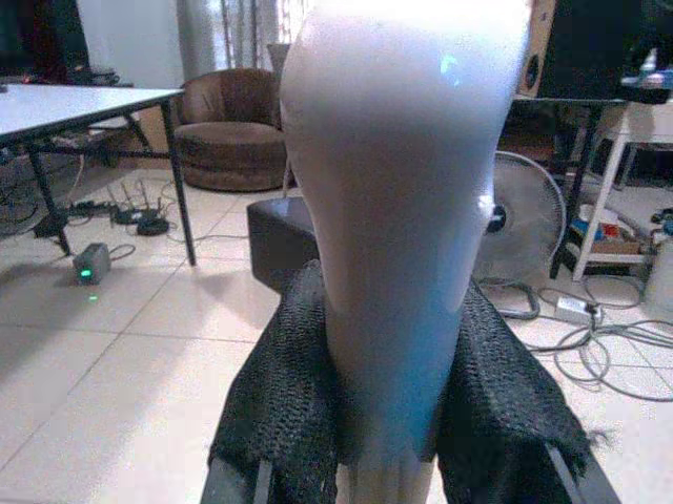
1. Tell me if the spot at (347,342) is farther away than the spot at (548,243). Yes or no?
no
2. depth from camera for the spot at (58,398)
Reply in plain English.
Approximately 40.6 inches.
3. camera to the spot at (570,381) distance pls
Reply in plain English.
Approximately 43.9 inches.
